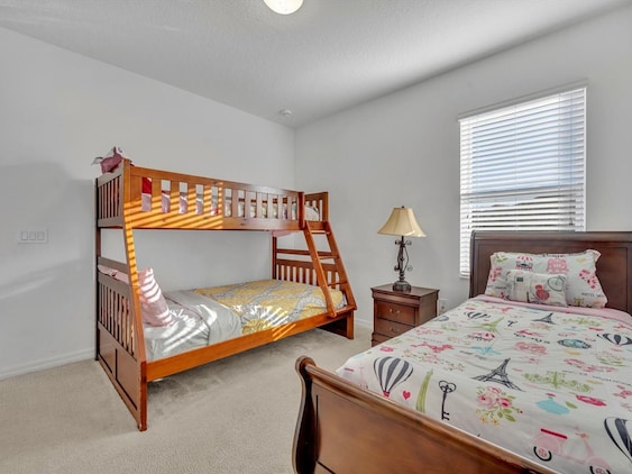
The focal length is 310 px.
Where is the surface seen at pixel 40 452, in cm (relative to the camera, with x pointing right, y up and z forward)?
(-145, -114, 173)

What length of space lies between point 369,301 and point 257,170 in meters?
2.30

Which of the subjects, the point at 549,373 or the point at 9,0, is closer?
the point at 549,373

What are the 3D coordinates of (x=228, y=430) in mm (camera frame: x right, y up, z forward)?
(-511, -1144, 1866)

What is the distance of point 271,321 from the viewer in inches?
107

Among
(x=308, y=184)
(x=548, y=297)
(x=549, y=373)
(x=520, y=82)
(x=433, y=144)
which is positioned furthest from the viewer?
(x=308, y=184)

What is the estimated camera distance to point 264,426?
1896 mm

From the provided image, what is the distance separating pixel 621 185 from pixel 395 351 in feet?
7.29

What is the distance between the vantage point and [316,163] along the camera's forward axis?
442 cm

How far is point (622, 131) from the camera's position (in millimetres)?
2132

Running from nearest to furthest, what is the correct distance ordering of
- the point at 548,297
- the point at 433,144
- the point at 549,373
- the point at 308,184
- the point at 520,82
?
the point at 549,373 → the point at 548,297 → the point at 520,82 → the point at 433,144 → the point at 308,184

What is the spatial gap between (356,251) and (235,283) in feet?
5.20

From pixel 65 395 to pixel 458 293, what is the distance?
328 cm

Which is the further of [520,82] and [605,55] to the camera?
[520,82]

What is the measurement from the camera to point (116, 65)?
10.1 feet

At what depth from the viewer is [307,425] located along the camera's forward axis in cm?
121

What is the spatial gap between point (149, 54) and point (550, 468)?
3.69m

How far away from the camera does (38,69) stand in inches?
108

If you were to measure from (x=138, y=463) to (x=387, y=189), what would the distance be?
3105mm

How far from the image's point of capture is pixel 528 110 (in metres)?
2.57

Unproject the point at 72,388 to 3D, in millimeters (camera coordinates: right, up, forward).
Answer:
(-1793, -1117, 2402)

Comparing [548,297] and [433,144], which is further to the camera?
[433,144]

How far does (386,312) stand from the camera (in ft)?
9.66
